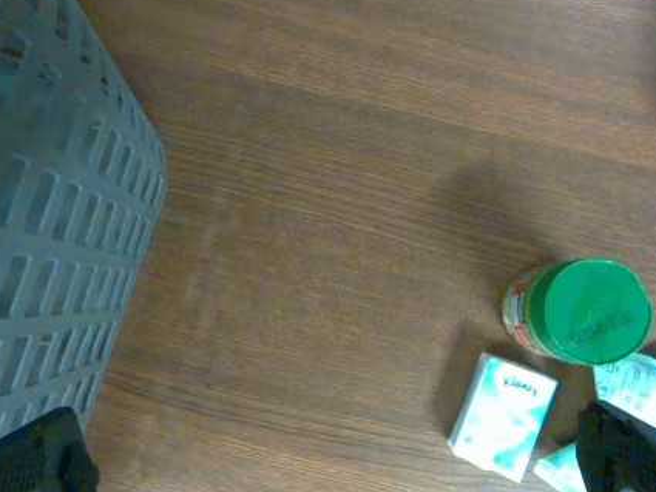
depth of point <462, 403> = 14.8 inches
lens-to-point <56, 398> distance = 11.8 inches
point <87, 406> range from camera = 14.4 inches
